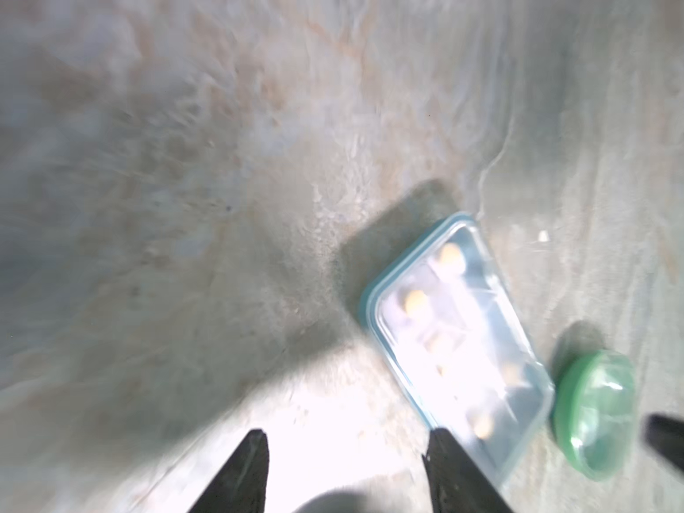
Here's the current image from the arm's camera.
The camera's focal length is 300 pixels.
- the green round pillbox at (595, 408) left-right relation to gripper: right
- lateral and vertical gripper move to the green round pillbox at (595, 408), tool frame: 15.8 centimeters right; 7.2 centimeters down
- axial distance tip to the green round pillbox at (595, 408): 6.9 centimeters
